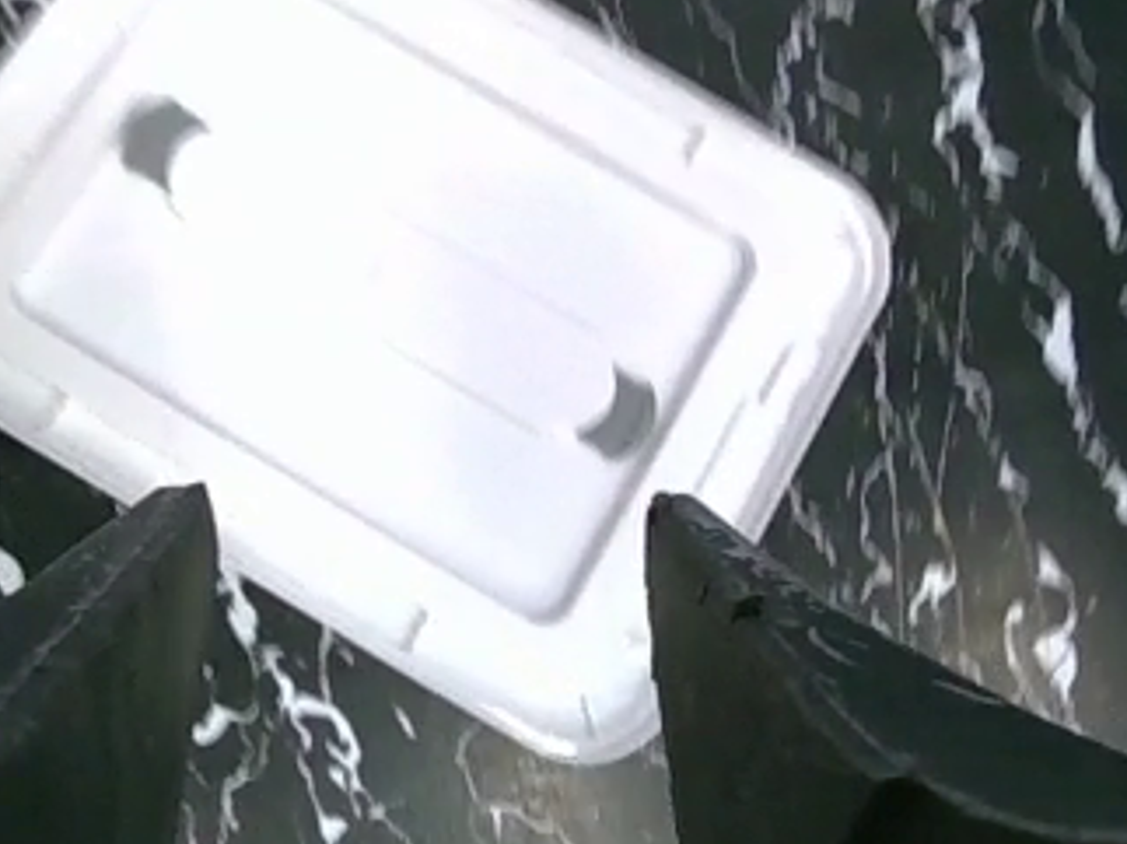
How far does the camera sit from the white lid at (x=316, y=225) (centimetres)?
Roughly 46.2 centimetres
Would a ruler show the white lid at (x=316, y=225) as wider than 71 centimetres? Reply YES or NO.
NO
